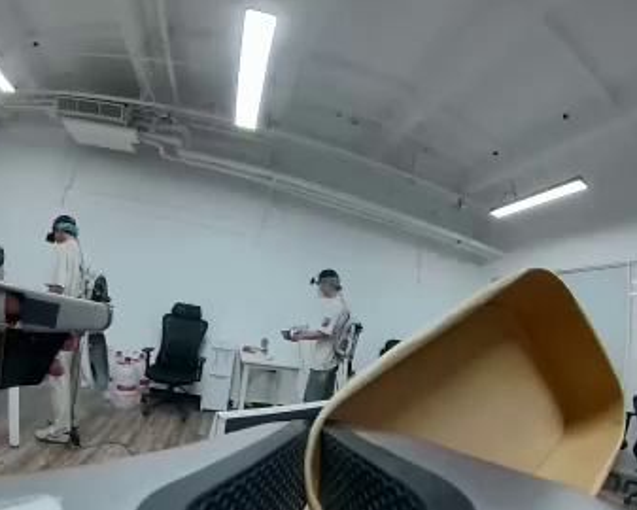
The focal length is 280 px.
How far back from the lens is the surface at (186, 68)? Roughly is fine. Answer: 290 cm
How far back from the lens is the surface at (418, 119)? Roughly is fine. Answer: 320 cm
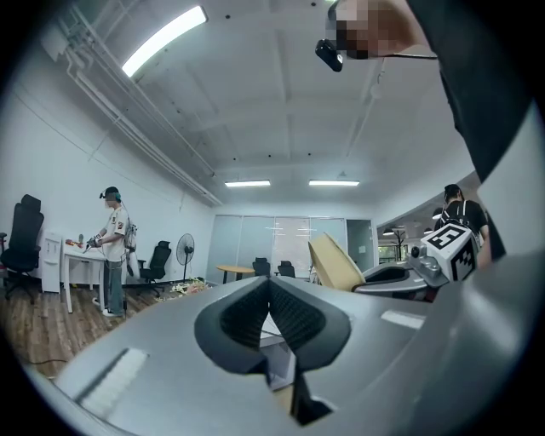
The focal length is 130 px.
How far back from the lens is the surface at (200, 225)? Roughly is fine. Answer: 403 cm
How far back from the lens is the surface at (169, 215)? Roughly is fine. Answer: 289 cm
